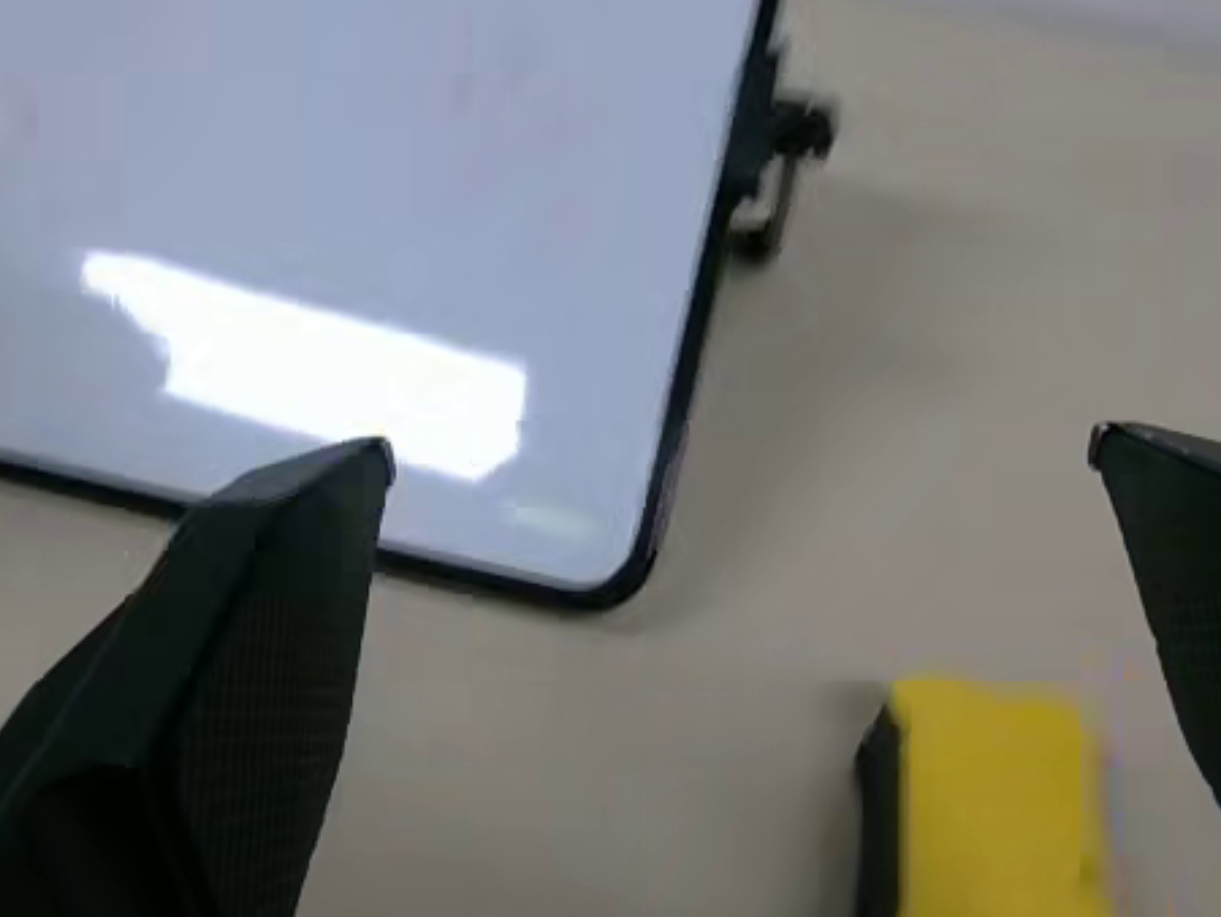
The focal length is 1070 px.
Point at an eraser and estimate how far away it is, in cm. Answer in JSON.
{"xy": [991, 845], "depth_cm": 16.2}
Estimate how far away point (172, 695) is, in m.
0.06
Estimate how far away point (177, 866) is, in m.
0.06
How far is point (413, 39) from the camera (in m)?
0.23
